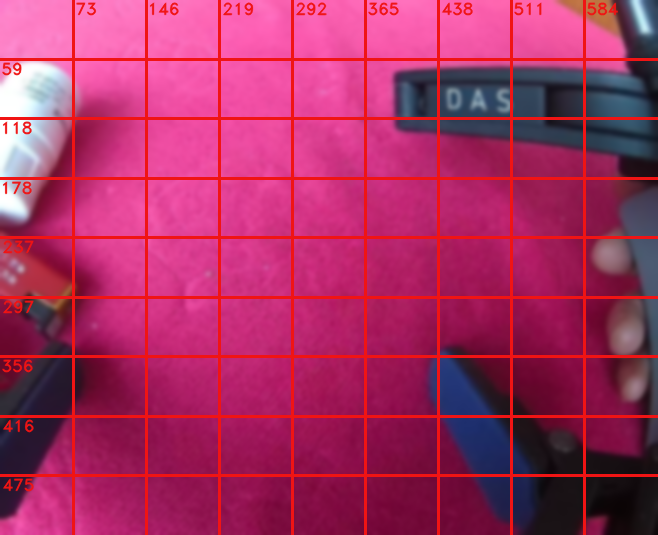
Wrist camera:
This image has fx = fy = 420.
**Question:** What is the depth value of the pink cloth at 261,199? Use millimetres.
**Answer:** Close to 147 mm.

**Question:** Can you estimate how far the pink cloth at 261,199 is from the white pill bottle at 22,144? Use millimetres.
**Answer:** The distance is about 88 mm.

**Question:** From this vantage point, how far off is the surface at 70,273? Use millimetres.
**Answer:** 119 mm, roughly.

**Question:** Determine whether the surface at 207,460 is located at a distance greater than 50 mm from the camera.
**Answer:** Yes.

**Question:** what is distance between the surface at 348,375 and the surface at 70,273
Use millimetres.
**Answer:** It's about 94 mm.

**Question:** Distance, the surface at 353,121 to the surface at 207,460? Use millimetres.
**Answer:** About 146 mm apart.

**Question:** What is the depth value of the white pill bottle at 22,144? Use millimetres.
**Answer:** 109 mm.

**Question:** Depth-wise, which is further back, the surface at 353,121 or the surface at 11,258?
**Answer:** The surface at 353,121 sits farther back.

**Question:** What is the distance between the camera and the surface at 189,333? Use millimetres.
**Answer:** Maybe 117 mm.

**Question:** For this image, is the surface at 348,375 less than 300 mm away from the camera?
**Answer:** Yes.

